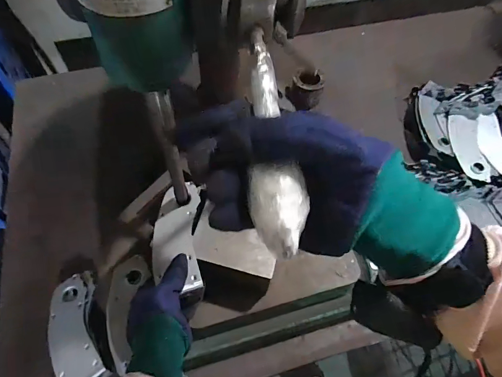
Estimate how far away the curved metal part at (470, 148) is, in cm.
75.0
